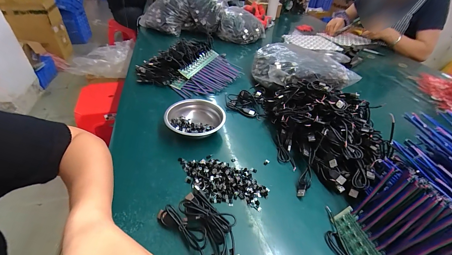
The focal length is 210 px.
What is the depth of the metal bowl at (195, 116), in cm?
46.2
